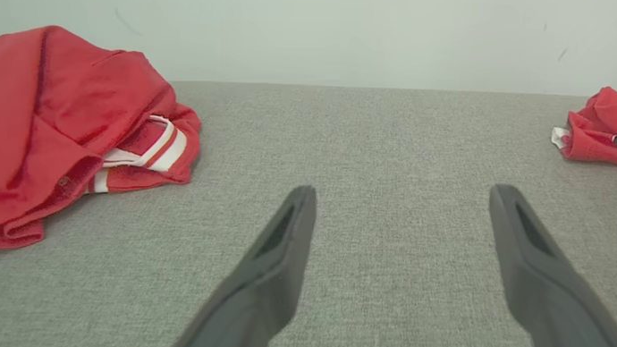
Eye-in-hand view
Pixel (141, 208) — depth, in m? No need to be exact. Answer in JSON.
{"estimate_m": 0.29}
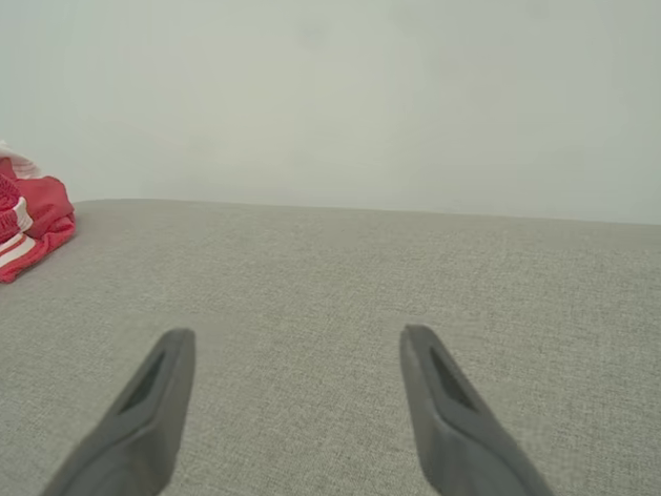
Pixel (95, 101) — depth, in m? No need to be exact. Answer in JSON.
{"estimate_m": 0.78}
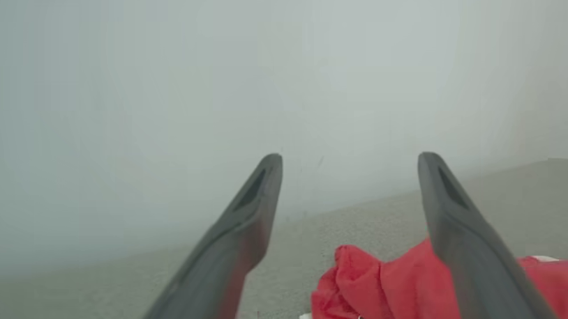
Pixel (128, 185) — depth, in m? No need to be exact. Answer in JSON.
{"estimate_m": 0.49}
